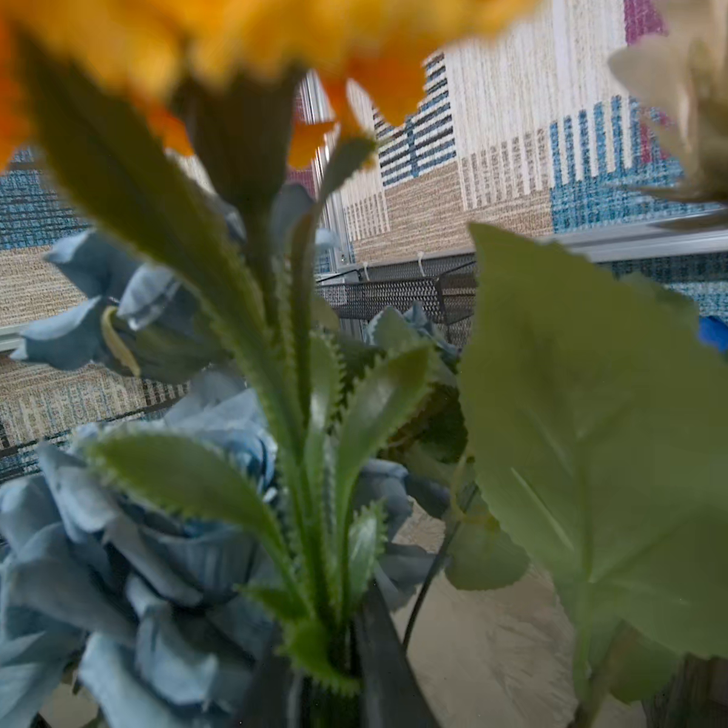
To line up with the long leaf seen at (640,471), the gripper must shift right.
